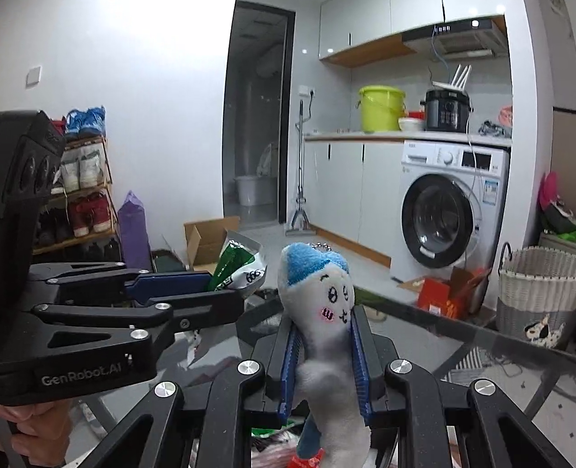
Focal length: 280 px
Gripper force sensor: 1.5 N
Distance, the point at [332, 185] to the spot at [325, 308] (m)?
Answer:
About 2.156 m.
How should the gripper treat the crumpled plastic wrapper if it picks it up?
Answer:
Pinch it gently but firmly, since it is light and flimsy and could slip away.
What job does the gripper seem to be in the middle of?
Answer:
It seems to be picking up or clearing away wrappers and other packaging.
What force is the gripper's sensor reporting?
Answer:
1.5 N
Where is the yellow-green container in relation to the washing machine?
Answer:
On the counter above it, to the left
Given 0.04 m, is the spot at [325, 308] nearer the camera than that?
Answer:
no
